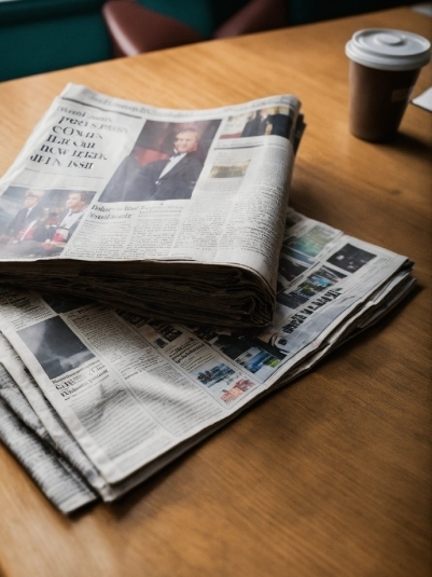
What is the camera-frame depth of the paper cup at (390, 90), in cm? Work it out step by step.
Edge pixels: (385, 28), (385, 140)
Actual size across the line of sight ≈ 16.3 cm
Size in pixels = 140 - 28 = 112 px
Focal length ≈ 620 px
Depth = focal length × actual size / size in pixels = 620 × 16.3 / 112 = 90.2 cm
